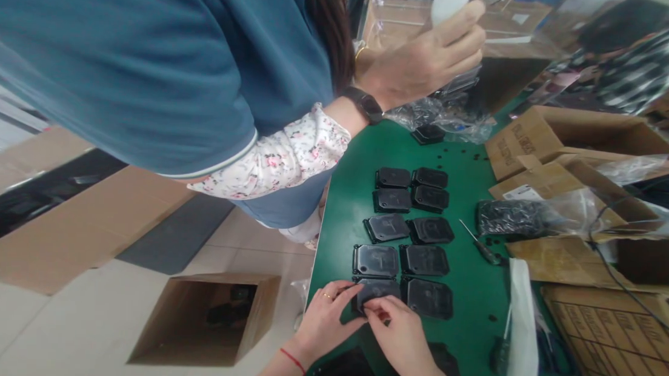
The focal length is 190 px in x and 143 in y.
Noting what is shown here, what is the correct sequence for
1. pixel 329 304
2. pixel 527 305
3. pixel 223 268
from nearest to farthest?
pixel 329 304 < pixel 527 305 < pixel 223 268

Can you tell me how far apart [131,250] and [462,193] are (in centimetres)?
158.7

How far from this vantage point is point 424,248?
1.416ft

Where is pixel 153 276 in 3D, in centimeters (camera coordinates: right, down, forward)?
(-85.9, 55.8, 89.5)

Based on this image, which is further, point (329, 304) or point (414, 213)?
point (414, 213)

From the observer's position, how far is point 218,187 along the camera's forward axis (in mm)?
189

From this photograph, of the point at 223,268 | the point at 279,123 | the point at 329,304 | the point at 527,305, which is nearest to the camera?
the point at 279,123

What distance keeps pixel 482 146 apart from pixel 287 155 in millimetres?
804

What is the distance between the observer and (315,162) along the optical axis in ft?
0.72

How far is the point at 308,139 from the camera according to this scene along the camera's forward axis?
211 millimetres

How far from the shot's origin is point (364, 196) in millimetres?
547

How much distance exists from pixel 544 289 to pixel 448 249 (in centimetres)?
22.8

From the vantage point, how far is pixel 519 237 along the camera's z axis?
45.7 cm

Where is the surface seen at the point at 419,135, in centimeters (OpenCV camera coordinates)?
(30.8, -24.8, 70.2)

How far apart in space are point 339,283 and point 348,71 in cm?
48.7

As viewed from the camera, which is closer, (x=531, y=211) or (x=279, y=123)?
(x=279, y=123)

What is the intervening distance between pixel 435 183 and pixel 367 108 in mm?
427

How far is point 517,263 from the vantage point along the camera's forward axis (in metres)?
0.43

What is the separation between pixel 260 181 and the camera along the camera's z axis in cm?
19.9

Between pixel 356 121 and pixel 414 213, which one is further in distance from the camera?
pixel 414 213

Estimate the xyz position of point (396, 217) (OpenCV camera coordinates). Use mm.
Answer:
(153, 97, 473)

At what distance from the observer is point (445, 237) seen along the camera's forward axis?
459 mm

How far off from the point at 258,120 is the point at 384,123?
0.64 metres
